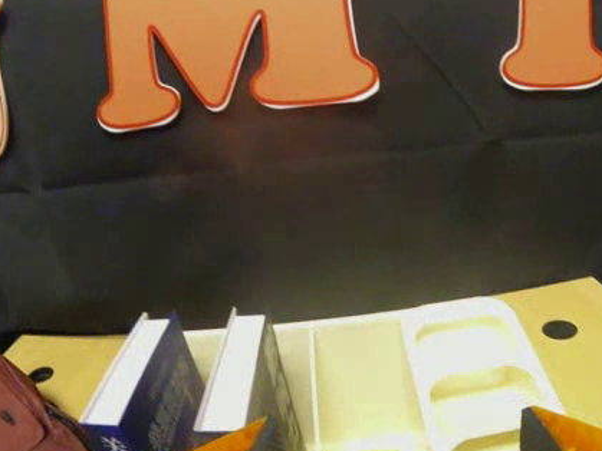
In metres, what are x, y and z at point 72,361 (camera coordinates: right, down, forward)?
(-0.411, 0.265, 0.715)

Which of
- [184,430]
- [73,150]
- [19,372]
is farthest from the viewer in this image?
[73,150]

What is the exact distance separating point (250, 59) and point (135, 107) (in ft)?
0.537

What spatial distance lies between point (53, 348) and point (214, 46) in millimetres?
663

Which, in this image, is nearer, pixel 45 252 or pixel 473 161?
pixel 473 161

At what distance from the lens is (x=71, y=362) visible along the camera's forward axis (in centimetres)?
70.9

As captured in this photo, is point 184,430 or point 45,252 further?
point 45,252

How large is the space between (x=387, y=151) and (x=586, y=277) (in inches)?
19.30

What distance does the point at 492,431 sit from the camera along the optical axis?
0.276 metres

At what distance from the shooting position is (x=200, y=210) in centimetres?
62.8

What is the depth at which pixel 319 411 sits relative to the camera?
45.5 cm

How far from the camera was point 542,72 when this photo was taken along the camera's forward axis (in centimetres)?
50.1

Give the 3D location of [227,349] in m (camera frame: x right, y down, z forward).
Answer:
(-0.053, 0.098, 0.312)

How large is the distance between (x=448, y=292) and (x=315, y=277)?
0.731ft

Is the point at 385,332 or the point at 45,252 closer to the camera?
the point at 385,332

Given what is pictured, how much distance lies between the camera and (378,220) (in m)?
0.631

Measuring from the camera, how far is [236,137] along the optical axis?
569 mm

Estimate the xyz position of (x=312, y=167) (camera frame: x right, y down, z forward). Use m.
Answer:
(0.014, -0.084, 0.588)

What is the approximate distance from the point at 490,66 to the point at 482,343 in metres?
0.375

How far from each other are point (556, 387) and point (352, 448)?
10.64 inches

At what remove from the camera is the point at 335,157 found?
22.79 inches

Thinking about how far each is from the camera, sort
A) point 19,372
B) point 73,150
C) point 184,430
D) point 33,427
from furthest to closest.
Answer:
point 73,150 → point 19,372 → point 33,427 → point 184,430

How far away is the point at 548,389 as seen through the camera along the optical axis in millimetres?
290
